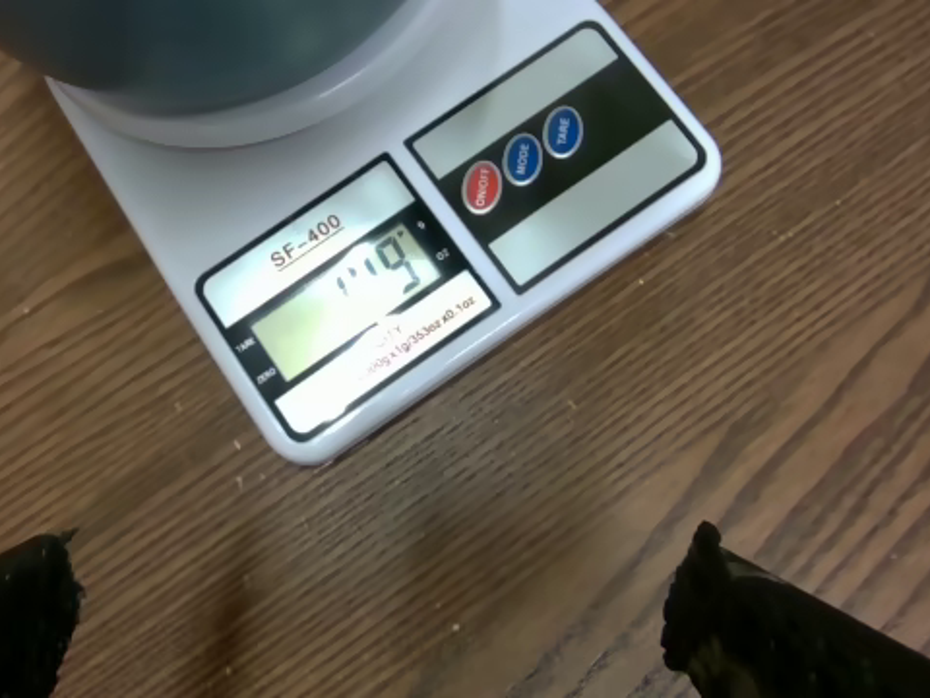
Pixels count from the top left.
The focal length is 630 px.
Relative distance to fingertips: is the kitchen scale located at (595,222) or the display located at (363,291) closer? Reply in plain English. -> Comparing the kitchen scale located at (595,222) with the display located at (363,291), the fingertips are nearer to the display.
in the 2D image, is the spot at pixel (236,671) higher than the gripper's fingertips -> No.
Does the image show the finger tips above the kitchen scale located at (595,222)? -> No.
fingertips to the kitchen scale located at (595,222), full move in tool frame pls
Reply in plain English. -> In the tool frame, the offset from the fingertips to the kitchen scale located at (595,222) is 0.060 m right, 0.027 m up and 0.103 m forward.
